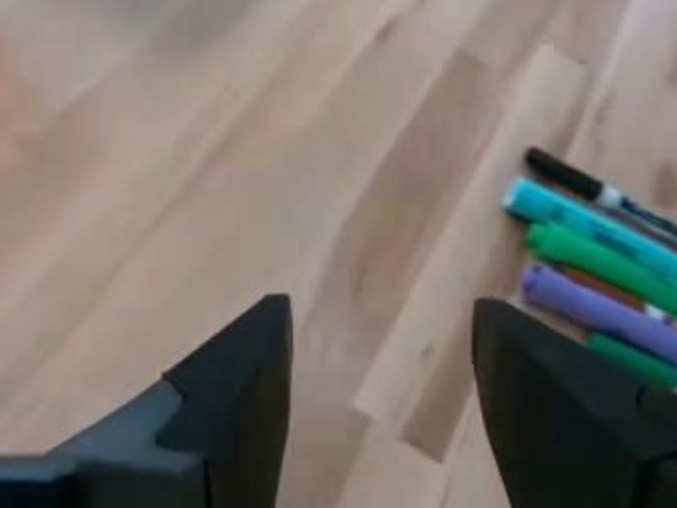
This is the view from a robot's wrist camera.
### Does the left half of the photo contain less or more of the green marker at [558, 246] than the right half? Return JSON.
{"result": "less"}

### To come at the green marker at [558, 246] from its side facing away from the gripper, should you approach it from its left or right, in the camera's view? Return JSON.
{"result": "right"}

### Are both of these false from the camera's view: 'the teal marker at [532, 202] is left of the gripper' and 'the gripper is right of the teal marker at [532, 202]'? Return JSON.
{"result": "yes"}

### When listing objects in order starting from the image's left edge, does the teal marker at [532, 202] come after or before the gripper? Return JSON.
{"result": "after"}

